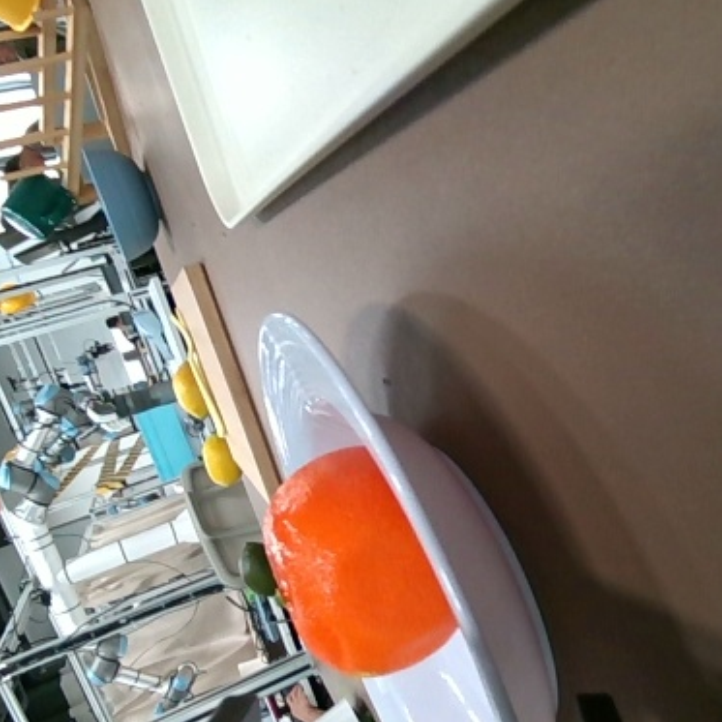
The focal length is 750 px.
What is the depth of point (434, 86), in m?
0.16
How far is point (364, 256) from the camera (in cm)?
24.4
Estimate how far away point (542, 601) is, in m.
0.21
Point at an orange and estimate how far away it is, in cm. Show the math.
Position in the image: (351, 562)
Opposite edges: (302, 470), (401, 669)
Size in the image = √((401 − 302)² + (669 − 470)²) = 222 px
Real size ≈ 6.7 cm
Depth = focal length × real size ÷ size in the image = 750 × 6.7 ÷ 222 = 22.6 cm
